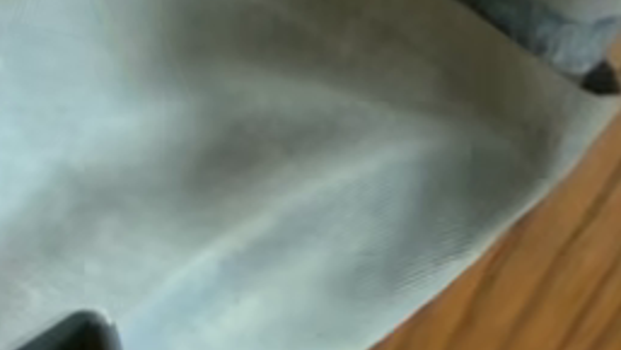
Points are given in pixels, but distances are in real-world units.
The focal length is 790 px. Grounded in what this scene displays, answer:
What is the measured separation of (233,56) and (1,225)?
62mm

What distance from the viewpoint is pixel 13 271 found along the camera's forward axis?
16.8 centimetres

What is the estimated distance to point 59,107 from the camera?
14.3 centimetres

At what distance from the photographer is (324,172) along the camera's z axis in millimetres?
144

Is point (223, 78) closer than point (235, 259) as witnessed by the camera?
Yes

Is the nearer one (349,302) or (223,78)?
(223,78)

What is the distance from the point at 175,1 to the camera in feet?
0.42

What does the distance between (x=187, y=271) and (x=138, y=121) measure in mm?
35

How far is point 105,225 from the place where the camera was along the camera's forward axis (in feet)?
0.52

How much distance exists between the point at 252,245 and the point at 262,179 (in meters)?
0.02

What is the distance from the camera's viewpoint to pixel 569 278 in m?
0.17

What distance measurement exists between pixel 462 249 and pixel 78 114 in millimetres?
75

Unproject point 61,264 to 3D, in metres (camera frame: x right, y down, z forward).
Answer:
(-0.049, 0.017, 0.165)

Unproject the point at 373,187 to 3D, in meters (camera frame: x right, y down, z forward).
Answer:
(0.012, 0.002, 0.145)

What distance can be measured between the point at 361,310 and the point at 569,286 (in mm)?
45

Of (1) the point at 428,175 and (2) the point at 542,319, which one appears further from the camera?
(2) the point at 542,319

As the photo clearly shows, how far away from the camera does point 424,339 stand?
17.9cm

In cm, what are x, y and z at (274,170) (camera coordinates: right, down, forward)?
(-0.6, -0.1, 14.5)

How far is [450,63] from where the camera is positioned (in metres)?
0.13

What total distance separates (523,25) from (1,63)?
3.52 inches

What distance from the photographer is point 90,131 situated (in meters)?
0.15
